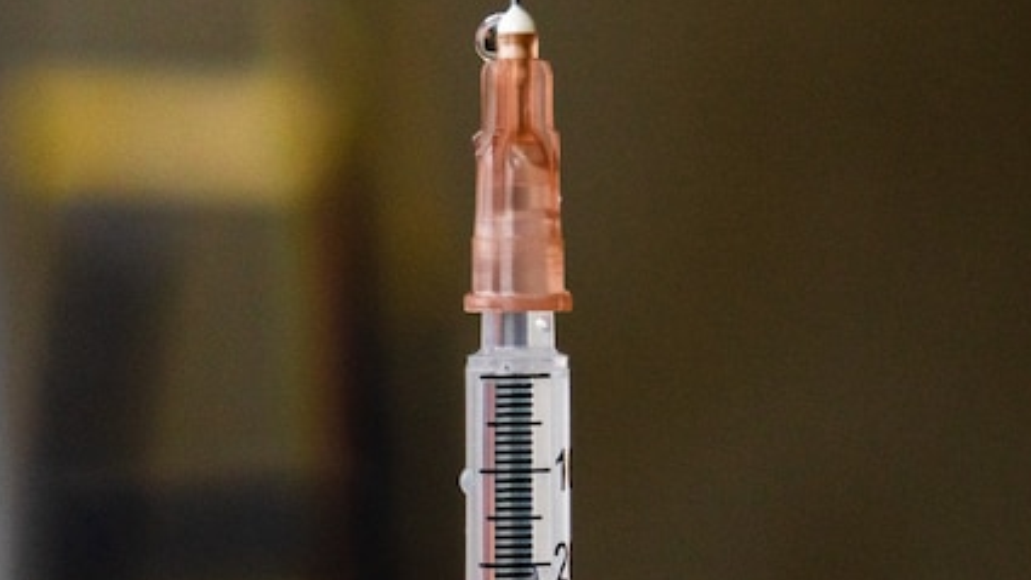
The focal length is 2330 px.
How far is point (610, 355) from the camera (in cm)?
16.5
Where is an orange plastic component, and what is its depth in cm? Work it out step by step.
Pixel: (517, 188)
Edge pixels: (517, 35), (517, 309)
Size in pixels = 309 - 35 = 274 px
Physical size ≈ 1.7 cm
Depth = focal length × physical size / size in pixels = 2330 × 1.7 / 274 = 14.5 cm
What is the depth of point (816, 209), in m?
0.17
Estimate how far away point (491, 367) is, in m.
0.15
